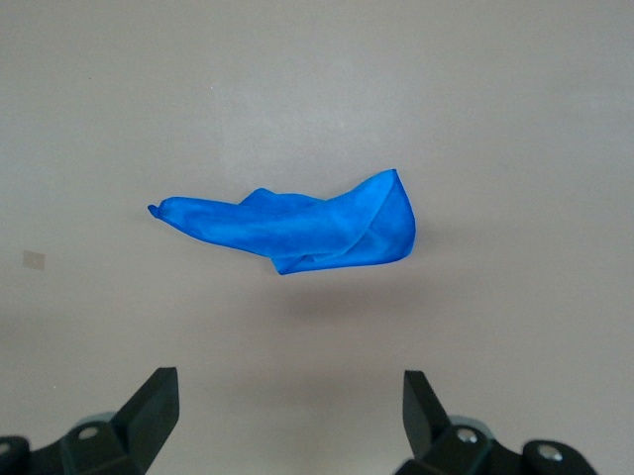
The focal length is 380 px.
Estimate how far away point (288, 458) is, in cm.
57.8
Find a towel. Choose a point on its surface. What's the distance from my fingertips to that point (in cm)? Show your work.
Where the fingertips would meet: at (294, 378), depth ≈ 16.4 cm
Towel: at (302, 228), depth ≈ 48.7 cm
Forward = object depth - fingertip depth = 48.7 - 16.4 = 32.3 cm
Right of the fingertips ≈ -1.1 cm
Down from the fingertips ≈ -7.4 cm
Straight-line distance = sqrt(forward^2 + right^2 + down^2) = sqrt(32.3^2 + (-1.1)^2 + (-7.4)^2) = 33.2 cm
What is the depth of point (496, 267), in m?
0.527
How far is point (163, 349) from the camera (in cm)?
55.1
